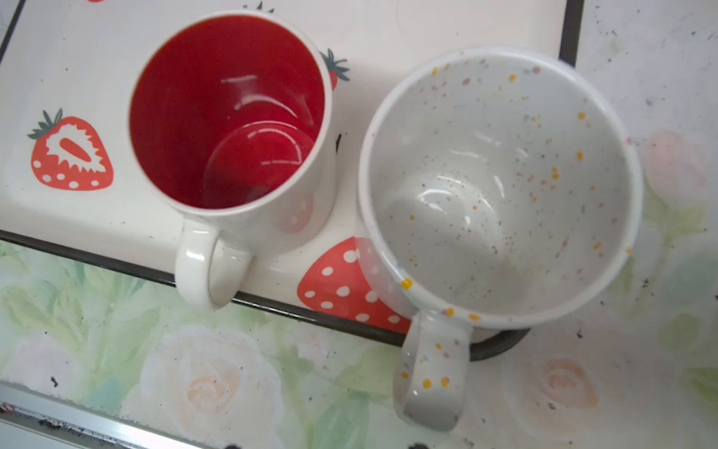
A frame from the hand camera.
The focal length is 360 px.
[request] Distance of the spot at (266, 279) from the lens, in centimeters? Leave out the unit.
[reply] 20
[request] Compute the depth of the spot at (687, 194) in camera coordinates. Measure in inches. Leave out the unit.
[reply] 9
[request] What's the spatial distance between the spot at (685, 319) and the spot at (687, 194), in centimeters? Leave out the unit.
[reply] 7
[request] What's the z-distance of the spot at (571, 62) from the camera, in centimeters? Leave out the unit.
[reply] 23
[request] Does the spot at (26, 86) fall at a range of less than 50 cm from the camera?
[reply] yes
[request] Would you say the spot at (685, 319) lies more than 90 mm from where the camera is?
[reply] yes
